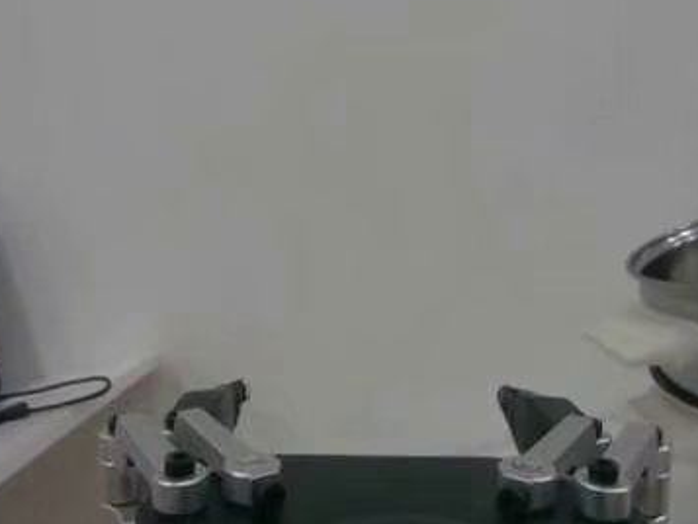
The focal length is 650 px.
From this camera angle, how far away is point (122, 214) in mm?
738

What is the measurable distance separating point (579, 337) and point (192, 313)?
17.04 inches

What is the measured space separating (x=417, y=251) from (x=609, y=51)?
290 mm

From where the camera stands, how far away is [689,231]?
1.534 ft

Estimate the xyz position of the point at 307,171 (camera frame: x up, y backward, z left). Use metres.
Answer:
(0.101, -0.711, 0.046)

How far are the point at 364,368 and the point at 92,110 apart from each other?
427mm

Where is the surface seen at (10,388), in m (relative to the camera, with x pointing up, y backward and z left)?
(-0.149, -0.767, 0.403)

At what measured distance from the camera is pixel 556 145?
0.679m

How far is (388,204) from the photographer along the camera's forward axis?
0.706 m

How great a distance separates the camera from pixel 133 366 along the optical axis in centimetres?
70.4

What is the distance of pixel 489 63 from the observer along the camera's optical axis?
2.221 feet

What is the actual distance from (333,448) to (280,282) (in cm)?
20.0

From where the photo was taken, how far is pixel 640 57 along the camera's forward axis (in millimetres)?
660

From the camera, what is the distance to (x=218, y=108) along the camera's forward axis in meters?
0.713

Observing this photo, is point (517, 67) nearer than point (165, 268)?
Yes

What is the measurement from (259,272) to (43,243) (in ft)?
0.849

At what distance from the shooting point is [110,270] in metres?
0.746

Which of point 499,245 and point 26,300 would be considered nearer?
point 499,245

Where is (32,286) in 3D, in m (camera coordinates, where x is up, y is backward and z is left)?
(-0.028, -0.758, 0.374)

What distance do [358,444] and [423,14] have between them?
481 mm

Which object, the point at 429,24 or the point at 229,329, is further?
the point at 229,329
